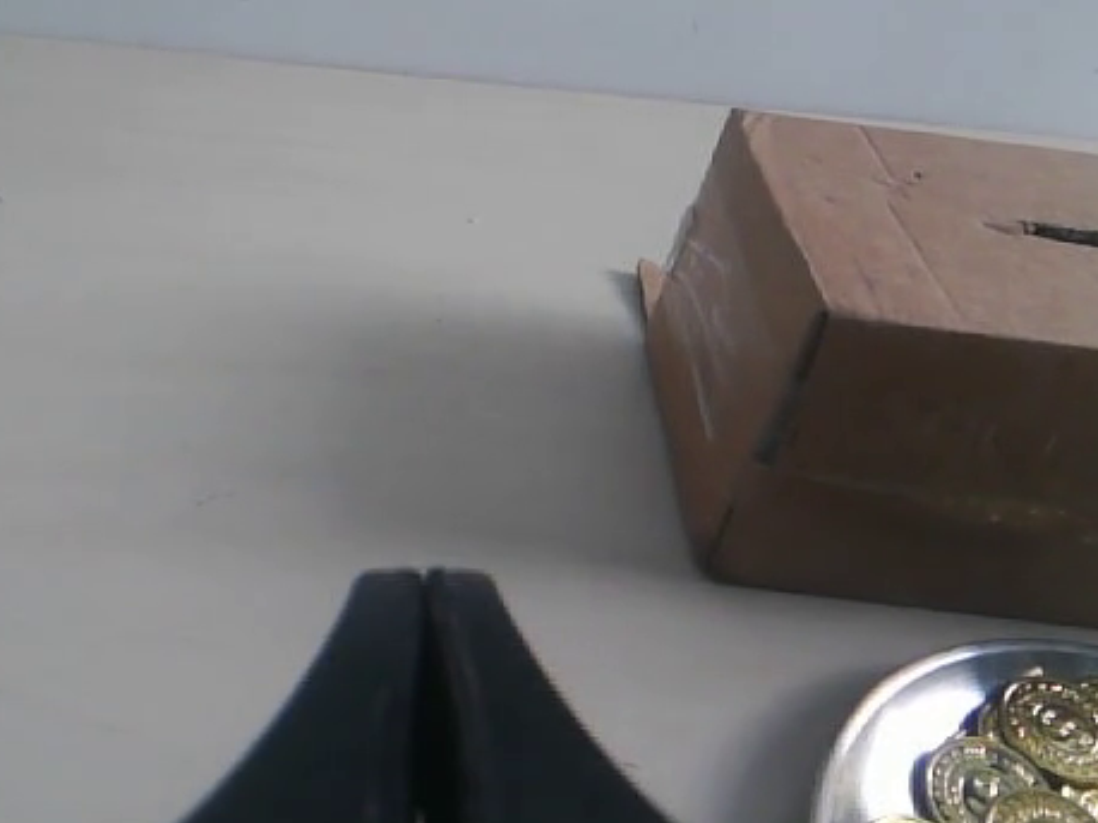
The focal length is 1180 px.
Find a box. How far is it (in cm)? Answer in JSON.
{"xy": [919, 341], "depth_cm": 31.4}
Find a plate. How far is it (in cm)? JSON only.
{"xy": [924, 701], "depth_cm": 33.1}
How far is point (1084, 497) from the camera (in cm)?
34.5
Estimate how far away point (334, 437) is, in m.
0.40
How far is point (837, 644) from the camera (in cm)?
35.7
